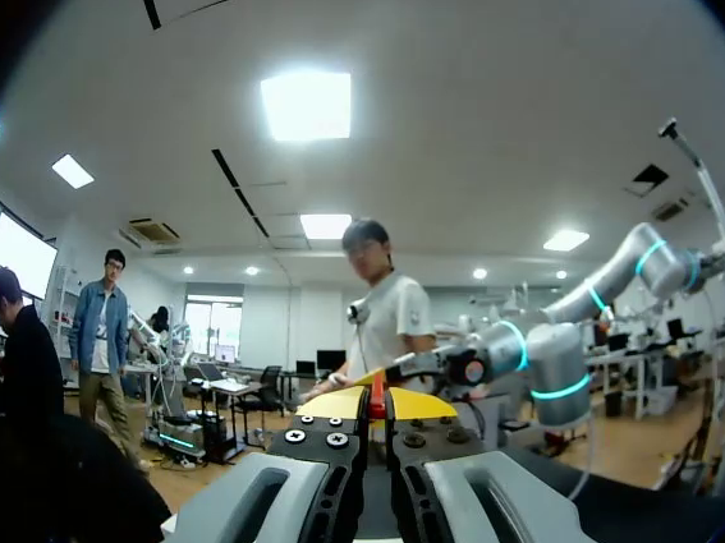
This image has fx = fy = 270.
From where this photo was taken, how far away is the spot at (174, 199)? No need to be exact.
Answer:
244 centimetres
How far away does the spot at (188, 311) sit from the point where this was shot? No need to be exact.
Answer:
459 centimetres
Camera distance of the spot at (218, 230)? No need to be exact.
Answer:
322 centimetres
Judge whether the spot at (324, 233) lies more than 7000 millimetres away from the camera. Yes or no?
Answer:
no
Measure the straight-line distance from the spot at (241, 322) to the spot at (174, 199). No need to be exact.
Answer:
273 centimetres
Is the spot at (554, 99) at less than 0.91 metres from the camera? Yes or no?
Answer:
no
